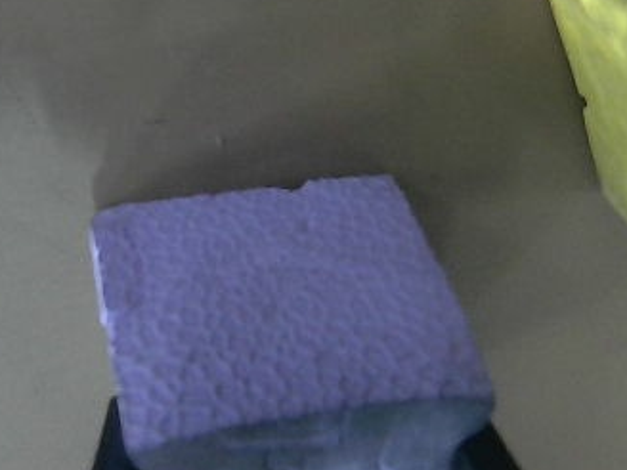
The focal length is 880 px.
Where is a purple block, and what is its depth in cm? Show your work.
Pixel: (268, 304)
Opposite edges: (108, 332), (444, 280)
Apparent size = √((444 - 108)² + (332 - 280)²) = 340 px
Actual size ≈ 5.6 cm
Distance from the camera = focal length × actual size / apparent size = 880 × 5.6 / 340 = 14.5 cm
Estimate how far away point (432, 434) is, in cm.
13.2
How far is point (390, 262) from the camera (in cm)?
15.0
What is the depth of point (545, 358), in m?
0.206
